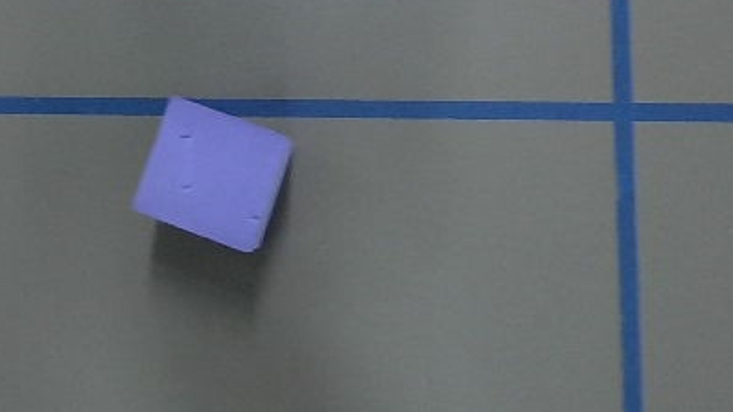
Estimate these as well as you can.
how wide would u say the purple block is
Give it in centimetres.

6.4 cm

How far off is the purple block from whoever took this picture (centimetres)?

41.4 cm

